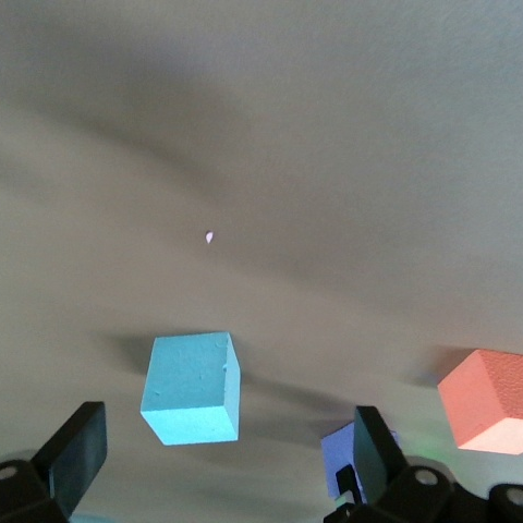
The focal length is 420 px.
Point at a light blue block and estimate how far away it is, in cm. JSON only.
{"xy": [192, 388], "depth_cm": 29.4}
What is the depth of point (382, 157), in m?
0.218
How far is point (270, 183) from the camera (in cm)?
22.8
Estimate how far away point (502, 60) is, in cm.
18.4
